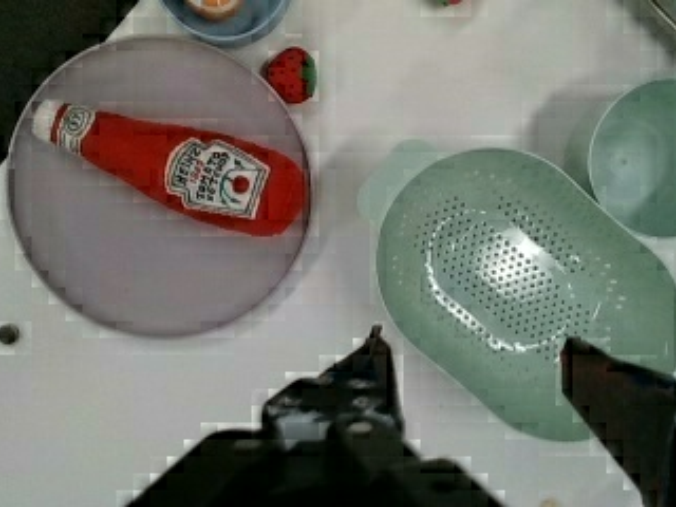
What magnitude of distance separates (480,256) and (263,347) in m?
0.207

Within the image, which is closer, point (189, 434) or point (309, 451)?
point (309, 451)

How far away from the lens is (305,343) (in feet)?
1.903

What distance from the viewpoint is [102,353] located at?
23.02 inches

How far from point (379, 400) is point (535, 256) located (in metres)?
0.446

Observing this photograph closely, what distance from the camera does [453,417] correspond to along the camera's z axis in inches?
22.59

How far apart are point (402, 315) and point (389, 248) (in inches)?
2.21

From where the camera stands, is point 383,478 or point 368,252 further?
point 368,252

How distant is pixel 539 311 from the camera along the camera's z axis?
0.544 metres

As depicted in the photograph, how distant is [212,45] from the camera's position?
1.857 feet

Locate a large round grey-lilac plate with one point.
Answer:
(106, 286)

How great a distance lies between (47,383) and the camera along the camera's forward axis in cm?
58.6

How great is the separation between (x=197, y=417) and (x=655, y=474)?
0.495 meters

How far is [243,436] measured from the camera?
106 millimetres

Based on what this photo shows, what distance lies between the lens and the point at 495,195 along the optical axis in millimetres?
530

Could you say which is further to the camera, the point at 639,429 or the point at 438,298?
the point at 438,298

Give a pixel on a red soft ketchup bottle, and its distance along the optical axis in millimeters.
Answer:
(178, 176), 518 millimeters

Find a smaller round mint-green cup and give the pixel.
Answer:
(666,153)

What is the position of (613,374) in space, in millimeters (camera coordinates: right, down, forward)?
(65, 29, 153)

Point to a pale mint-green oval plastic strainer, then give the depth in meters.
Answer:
(527,286), 0.544 meters

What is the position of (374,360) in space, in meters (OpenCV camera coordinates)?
(0.008, 0.024, 0.143)
